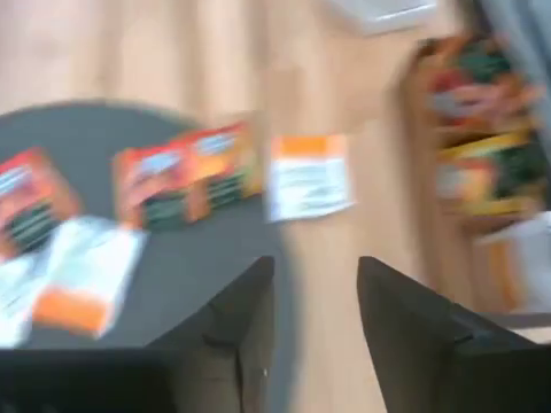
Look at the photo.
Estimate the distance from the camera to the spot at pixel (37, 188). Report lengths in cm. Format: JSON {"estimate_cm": 30.9}
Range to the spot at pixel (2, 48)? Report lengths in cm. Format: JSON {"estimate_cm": 36.2}
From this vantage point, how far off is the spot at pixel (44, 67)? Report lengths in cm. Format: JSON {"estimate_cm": 35.8}
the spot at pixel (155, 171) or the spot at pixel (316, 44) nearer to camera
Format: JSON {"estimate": "spot at pixel (155, 171)"}
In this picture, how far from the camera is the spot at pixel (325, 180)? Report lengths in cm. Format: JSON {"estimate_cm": 32.8}
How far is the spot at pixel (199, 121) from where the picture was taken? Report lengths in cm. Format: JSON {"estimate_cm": 34.7}
